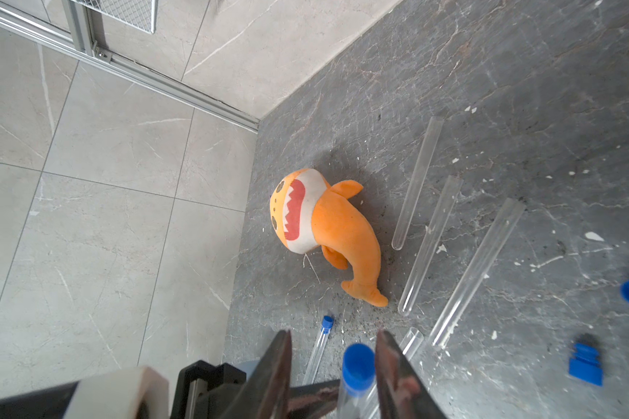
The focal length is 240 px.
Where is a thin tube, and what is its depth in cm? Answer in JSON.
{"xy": [511, 211], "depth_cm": 20.7}
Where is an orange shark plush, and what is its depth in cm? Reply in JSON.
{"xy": [315, 218], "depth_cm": 31.7}
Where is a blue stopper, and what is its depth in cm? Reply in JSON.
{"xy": [584, 365], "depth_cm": 15.9}
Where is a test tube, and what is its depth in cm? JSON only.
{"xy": [436, 122], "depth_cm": 28.4}
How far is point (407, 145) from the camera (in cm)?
31.2
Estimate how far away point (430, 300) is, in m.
0.26
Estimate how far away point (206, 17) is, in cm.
48.0
